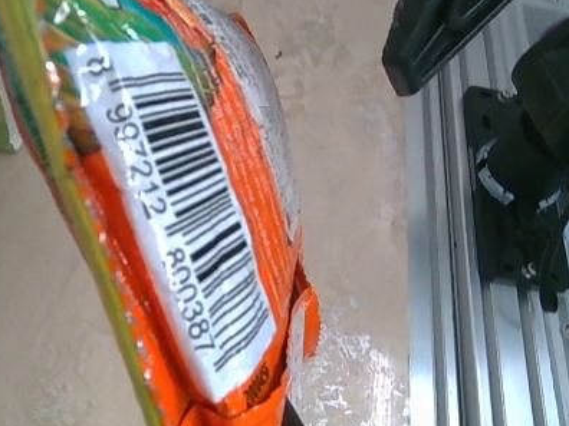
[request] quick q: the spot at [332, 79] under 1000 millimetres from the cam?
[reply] Yes
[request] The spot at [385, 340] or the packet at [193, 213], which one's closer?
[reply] packet at [193, 213]
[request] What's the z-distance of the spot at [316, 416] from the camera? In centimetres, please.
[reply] 35.7
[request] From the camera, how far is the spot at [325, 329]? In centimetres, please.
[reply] 38.9
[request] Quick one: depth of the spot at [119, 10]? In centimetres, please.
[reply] 5.5
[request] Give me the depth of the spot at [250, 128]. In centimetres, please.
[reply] 7.6
